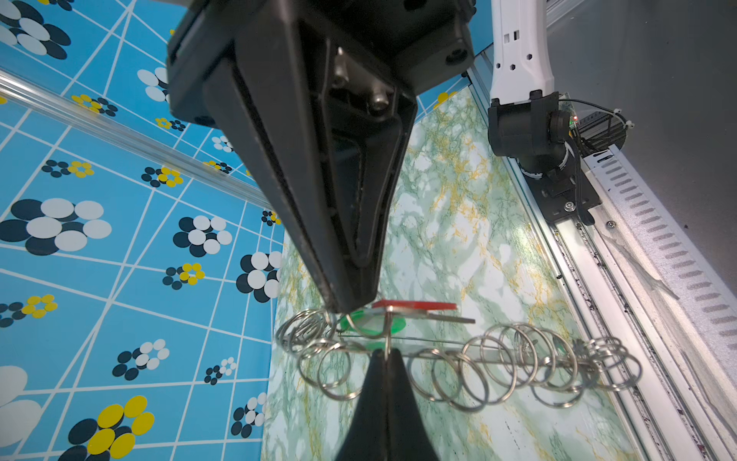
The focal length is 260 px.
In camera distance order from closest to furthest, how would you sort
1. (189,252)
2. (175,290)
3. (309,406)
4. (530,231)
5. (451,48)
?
1. (451,48)
2. (530,231)
3. (309,406)
4. (175,290)
5. (189,252)

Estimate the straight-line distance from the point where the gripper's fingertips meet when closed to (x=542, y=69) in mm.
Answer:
329

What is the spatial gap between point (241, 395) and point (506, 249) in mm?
705

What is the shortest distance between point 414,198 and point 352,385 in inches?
14.80

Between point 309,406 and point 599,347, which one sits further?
point 309,406

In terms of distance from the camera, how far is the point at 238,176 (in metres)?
0.82

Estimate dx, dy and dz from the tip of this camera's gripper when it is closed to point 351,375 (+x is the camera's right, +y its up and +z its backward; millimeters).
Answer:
(-63, -250, -417)

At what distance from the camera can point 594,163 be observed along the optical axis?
375mm

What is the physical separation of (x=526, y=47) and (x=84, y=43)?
765mm

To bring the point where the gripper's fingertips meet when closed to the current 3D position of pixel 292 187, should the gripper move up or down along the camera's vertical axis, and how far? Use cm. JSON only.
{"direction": "up", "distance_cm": 5.8}

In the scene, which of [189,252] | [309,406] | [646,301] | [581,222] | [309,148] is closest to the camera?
[309,148]

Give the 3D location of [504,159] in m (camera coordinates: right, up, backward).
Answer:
(0.220, 0.093, -0.472)

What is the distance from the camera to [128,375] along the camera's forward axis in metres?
0.51

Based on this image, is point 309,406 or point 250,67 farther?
point 309,406

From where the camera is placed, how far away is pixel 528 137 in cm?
31.5

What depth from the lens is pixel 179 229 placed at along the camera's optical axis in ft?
2.21

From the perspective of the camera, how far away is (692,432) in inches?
9.72

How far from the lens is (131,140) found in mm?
637

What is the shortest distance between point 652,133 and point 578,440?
370 mm

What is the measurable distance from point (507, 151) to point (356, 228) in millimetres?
308

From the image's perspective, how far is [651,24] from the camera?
0.39 m

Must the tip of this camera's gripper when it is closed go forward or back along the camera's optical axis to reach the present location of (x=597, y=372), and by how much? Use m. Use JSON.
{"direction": "forward", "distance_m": 0.202}

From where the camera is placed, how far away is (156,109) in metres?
0.61

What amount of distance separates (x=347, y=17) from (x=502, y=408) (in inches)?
17.07

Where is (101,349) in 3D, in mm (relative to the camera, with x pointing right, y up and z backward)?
(-545, -243, -496)

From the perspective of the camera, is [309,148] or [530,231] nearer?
[309,148]

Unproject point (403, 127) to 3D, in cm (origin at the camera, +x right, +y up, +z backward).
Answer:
(0.8, 3.4, -10.8)
